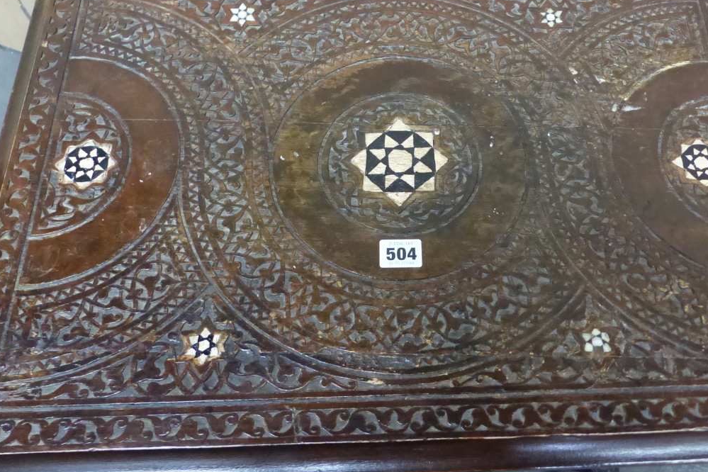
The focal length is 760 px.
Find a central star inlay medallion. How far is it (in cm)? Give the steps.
Position in the image: (399, 161)
Edges: (354, 164), (446, 157)
Apparent span = √((446 - 354)² + (164 - 157)²) = 92 px
Actual span ≈ 6.6 cm
Distance = focal length × actual span / apparent span = 760 × 6.6 / 92 = 54.5 cm
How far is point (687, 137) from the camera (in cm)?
55.1
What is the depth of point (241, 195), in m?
0.526
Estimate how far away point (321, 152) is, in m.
0.543
